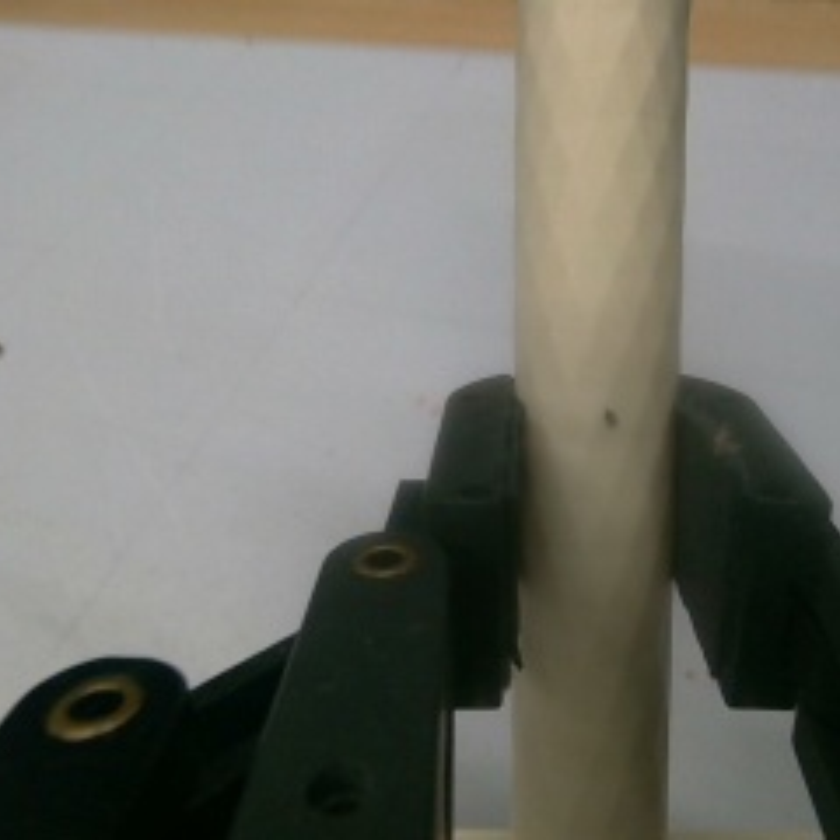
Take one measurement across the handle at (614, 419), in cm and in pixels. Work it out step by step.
Physical size ≈ 1.8 cm
Endpoints: (528, 417), (675, 422)
Apparent size = √((675 − 528)² + (422 − 417)²) = 147 px
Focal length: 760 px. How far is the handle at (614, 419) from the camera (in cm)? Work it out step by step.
Depth = focal length × physical size / apparent size = 760 × 1.8 / 147 = 9.3 cm
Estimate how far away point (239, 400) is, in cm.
23.5
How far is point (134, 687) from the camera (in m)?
0.061
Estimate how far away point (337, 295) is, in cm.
25.6
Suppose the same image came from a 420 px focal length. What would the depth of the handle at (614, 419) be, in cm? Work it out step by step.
Depth = focal length × physical size / apparent size = 420 × 1.8 / 147 = 5.1 cm
